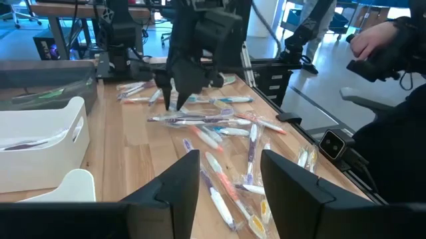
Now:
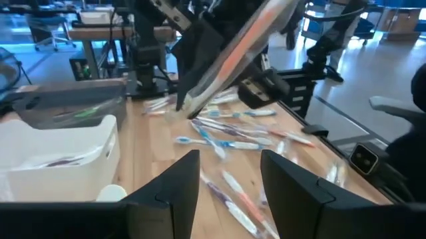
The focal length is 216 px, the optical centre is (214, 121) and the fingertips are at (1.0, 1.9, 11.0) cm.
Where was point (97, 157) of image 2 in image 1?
[61, 141]
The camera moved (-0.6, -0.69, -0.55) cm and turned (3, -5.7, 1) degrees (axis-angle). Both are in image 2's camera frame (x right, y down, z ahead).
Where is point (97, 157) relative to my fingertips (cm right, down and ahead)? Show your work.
In image 1: (61, 141)
Lens distortion: small
Without the rotation = (61, 141) rotated by (-3, 5.7, -1) degrees = (91, 153)
Shift in x = 91 - 97 = -6 px, too small to triangulate
Depth ≈ 30.6 cm
Right of the camera ≈ -16.7 cm
Down from the camera ≈ 5.2 cm
Offset = (right, down, depth) - fingertips = (-16.7, 5.2, 30.6) - (1.0, 1.9, 11.0) = (-17.7, 3.3, 19.6) cm
If I closed now, would that point be between the fingertips? no
